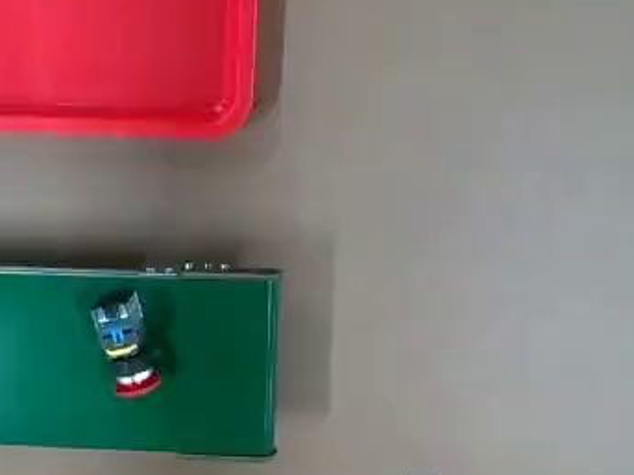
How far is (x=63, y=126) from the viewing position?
572 mm

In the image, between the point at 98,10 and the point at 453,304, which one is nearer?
the point at 98,10

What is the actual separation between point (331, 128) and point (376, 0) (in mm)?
111

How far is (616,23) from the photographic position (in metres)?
0.622

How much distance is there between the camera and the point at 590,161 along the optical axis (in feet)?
2.106

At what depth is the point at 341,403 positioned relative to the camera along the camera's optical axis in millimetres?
666

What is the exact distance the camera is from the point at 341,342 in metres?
0.655

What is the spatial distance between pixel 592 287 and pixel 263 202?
11.86 inches

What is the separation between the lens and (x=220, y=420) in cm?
58.5

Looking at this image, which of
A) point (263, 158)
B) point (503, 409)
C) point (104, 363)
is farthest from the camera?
point (503, 409)

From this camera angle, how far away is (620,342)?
0.674m

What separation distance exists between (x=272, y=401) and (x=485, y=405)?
0.685 feet

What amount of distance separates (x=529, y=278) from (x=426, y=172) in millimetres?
133

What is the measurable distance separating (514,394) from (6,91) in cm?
52.8

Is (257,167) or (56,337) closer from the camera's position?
(56,337)

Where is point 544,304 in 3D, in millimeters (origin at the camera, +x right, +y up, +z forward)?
(200, -59, 662)

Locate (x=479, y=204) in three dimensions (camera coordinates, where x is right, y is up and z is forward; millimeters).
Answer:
(140, 29, 642)

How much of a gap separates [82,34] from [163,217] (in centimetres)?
17.1

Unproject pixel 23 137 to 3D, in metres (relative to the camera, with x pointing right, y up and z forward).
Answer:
(-0.256, 0.087, 0.600)

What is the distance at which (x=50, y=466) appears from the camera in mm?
657

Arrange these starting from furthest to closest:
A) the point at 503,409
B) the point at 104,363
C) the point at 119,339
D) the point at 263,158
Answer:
the point at 503,409 > the point at 263,158 > the point at 104,363 > the point at 119,339

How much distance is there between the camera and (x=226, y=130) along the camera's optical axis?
1.911 ft

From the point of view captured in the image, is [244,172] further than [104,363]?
Yes
